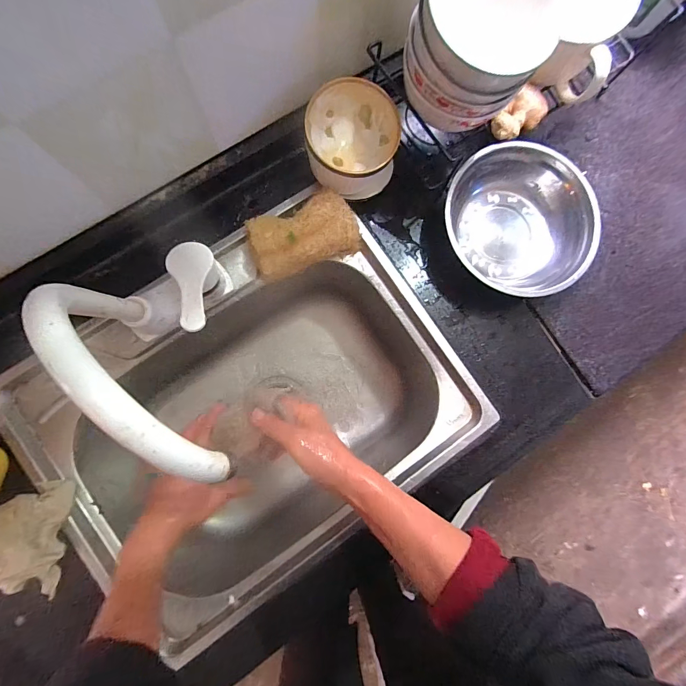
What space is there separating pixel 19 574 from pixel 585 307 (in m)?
0.781

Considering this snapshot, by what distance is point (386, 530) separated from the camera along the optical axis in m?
0.347

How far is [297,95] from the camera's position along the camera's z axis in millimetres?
443

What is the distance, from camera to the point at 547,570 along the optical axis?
3.952 feet

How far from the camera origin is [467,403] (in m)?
0.501

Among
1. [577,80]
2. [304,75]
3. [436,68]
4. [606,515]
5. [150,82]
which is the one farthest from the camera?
[606,515]

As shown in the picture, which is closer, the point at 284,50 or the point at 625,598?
the point at 284,50

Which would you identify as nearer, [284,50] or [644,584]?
[284,50]

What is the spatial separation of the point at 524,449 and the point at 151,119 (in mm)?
601

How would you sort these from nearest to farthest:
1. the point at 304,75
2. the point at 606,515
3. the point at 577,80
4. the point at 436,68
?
the point at 436,68
the point at 304,75
the point at 577,80
the point at 606,515

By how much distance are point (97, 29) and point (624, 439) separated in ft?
5.061

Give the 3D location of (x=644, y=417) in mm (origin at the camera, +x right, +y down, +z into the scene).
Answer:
(990, 244, 1185)

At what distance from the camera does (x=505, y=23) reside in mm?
347

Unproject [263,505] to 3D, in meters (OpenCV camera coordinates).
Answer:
(-0.135, 0.277, 0.615)

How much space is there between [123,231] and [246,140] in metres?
0.192

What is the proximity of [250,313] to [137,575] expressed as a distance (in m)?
0.407

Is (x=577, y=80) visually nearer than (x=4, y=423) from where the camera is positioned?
No

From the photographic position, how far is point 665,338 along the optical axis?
0.524 metres

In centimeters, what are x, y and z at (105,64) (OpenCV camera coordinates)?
(-19.8, -23.2, 30.1)

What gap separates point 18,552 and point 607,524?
4.742ft

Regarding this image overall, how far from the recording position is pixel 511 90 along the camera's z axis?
15.12 inches

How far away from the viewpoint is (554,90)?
1.575ft

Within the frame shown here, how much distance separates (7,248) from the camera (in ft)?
1.280
